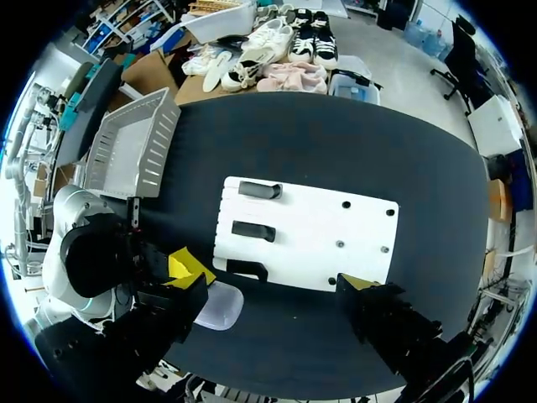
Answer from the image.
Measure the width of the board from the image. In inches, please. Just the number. 6.2
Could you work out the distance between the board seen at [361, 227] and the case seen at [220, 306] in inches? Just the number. 9.1
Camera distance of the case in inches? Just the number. 4.1
